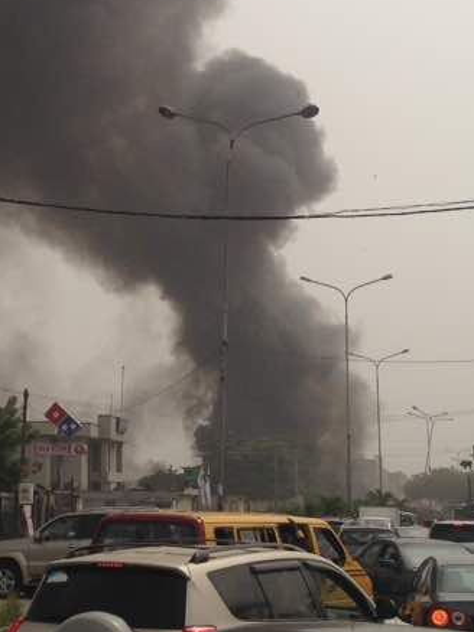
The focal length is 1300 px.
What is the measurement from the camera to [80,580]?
24.0 ft

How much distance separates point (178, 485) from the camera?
2908 inches

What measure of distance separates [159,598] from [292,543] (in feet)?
17.8

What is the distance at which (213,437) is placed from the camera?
77461 mm

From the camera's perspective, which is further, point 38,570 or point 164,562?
point 38,570

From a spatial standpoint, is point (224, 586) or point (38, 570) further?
point (38, 570)

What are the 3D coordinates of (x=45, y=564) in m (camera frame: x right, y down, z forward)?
(-3.33, 4.35, 22.28)

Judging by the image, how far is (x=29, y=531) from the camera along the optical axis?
29089mm

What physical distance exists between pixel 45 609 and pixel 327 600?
2.28 meters

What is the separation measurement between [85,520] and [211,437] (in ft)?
184

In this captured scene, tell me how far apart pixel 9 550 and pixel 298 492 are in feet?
186

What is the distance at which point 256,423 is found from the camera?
7227 centimetres

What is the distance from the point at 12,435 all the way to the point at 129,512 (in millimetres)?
55697

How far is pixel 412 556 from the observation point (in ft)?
55.1

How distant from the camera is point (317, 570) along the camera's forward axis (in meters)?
8.51

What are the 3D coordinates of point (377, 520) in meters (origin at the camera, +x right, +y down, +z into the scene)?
(4.28, 6.29, 40.12)

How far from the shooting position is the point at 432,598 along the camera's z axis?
37.9ft

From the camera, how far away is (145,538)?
1223 cm

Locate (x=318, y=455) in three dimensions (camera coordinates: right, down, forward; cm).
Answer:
(497, 863, 8038)

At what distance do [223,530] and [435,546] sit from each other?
16.4ft
